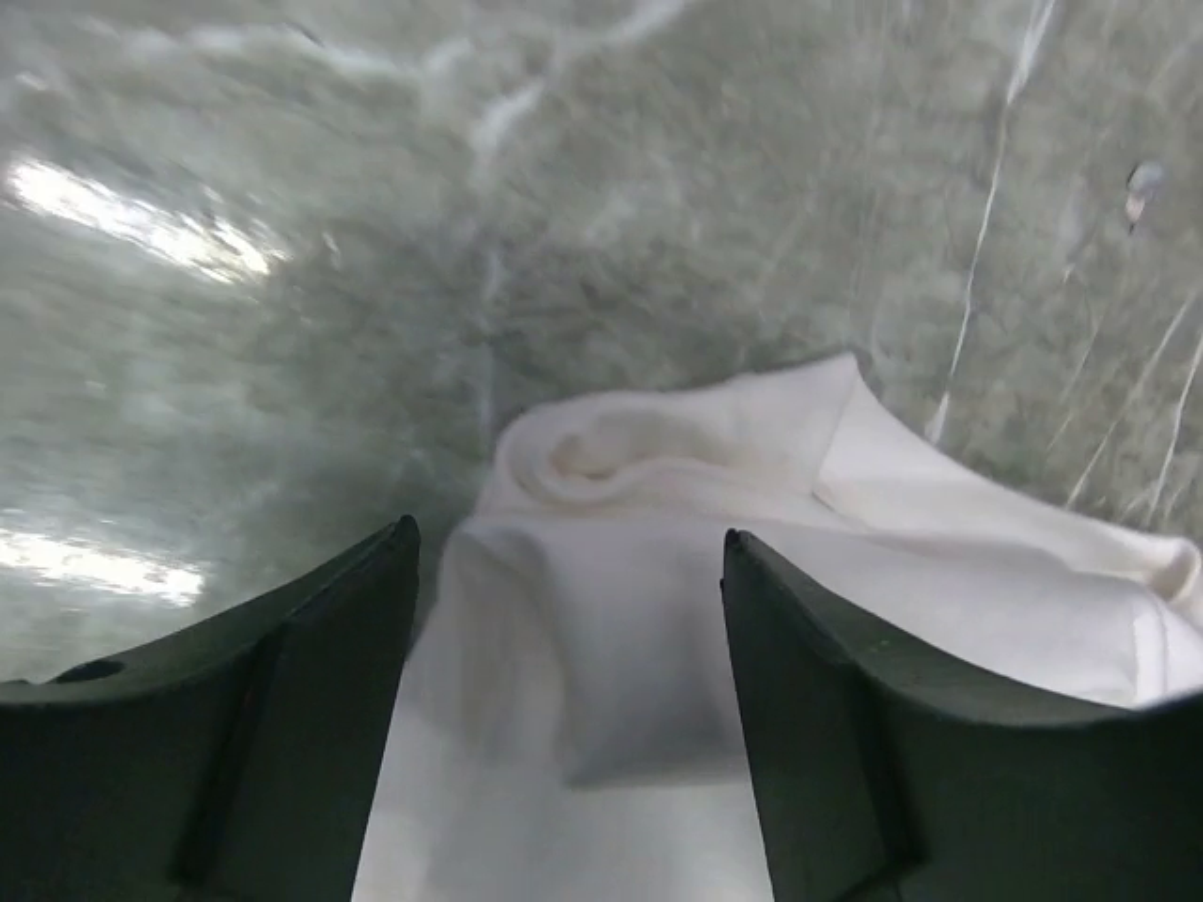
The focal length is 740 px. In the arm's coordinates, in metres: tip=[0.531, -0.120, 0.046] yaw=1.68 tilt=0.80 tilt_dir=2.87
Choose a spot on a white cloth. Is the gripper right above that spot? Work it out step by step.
White cloth: at (566, 765)
Spot straight below the gripper: (562, 537)
Gap right in the picture ≈ 0.000 m
Gap up in the picture ≈ -0.048 m
Picture right, in the arm's axes = (cos(yaw), sin(yaw)) = (cos(1.68), sin(1.68)) = (-0.109, 0.994)
Picture up, in the arm's axes = (-sin(yaw), cos(yaw)) = (-0.994, -0.109)
Move = gap right × picture right + gap up × picture up = 0.000 × (-0.109, 0.994) + (-0.048) × (-0.994, -0.109) = (0.048, 0.005) m
Goal = tip + move = (0.531, -0.120) + (0.048, 0.005) = (0.579, -0.115) m
Length of the move = √(0.048² + 0.005²) = 0.048 m
Lined up (within 0.02 m)? 0.048 ≥ 0.02, so no
